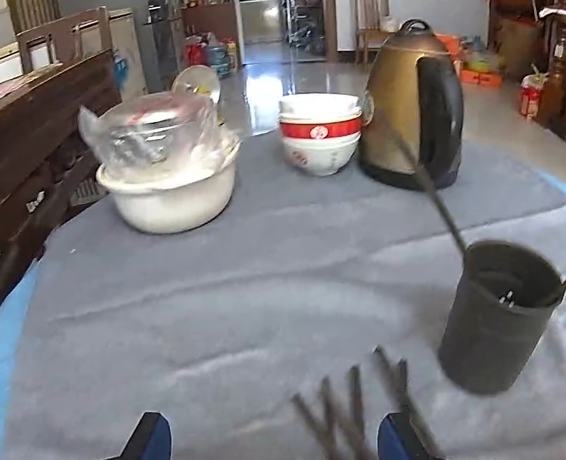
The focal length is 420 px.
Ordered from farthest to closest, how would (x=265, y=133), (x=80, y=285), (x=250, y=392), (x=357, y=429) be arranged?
1. (x=265, y=133)
2. (x=80, y=285)
3. (x=250, y=392)
4. (x=357, y=429)

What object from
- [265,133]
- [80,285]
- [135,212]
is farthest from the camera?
[265,133]

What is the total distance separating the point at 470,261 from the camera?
0.279 meters

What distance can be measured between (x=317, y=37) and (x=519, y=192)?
4.509 m

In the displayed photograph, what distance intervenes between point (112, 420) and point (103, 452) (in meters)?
0.029

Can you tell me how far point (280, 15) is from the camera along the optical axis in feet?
15.001

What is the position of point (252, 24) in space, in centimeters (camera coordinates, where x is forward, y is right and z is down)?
(447.6, -33.1, -243.4)

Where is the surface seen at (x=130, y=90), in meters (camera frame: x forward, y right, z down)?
(2.169, -0.837, -0.820)

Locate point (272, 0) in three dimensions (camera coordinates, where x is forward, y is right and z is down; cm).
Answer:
(436.2, -9.6, -270.8)

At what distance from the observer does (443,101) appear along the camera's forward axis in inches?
17.91

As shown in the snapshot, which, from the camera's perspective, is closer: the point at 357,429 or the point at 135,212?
the point at 357,429

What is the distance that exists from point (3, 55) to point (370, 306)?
1720 mm

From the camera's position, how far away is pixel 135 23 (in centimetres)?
243.2

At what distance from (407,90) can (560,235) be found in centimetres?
27.7

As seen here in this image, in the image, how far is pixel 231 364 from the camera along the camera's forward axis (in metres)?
0.332

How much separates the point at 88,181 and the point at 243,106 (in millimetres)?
2486

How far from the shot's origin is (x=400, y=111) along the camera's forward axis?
0.530m

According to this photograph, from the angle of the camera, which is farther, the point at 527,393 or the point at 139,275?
the point at 139,275

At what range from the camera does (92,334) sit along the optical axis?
36.8 centimetres

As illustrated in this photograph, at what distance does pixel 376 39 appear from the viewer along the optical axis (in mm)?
4080

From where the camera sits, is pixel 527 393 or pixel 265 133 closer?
pixel 527 393

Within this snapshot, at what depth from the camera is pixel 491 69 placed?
3819 mm

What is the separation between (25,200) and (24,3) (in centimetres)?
228.5
